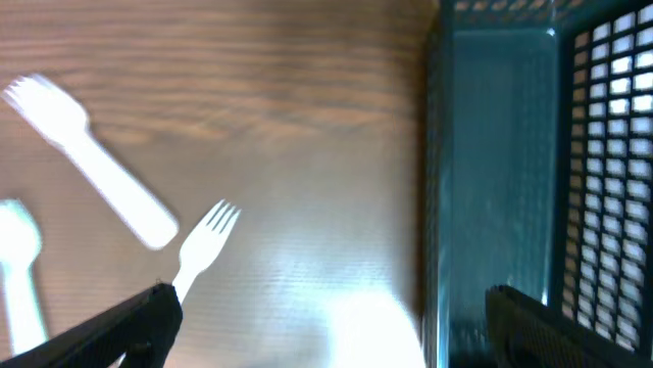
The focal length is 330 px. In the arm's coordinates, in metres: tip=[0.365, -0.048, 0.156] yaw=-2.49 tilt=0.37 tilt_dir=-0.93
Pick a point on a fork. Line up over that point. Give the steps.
Fork: at (48, 107)
Where the gripper would land: (327, 208)
Error right in the picture ≈ -0.220 m
Error up in the picture ≈ 0.078 m
Picture right, in the arm's axes = (cos(yaw), sin(yaw)) = (cos(-2.49), sin(-2.49)) = (-0.795, -0.606)
Picture up, in the arm's axes = (-sin(yaw), cos(yaw)) = (0.606, -0.795)
Move = error right × picture right + error up × picture up = -0.220 × (-0.795, -0.606) + 0.078 × (0.606, -0.795) = (0.222, 0.071) m
Target = tip + move = (0.365, -0.048) + (0.222, 0.071) = (0.587, 0.023) m
Length of the move = √(0.222² + 0.071²) = 0.233 m
Lined up before the move (within 0.02 m)? 0.233 ≥ 0.02, so no
